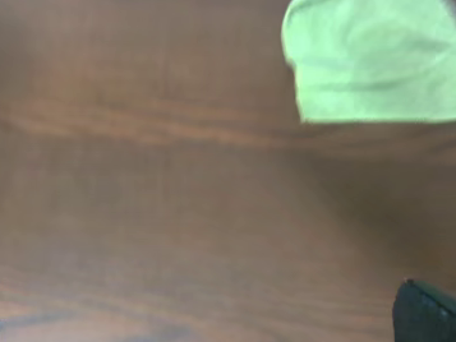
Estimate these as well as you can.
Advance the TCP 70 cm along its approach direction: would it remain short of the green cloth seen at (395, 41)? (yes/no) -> No
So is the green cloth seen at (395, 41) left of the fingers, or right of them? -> Right
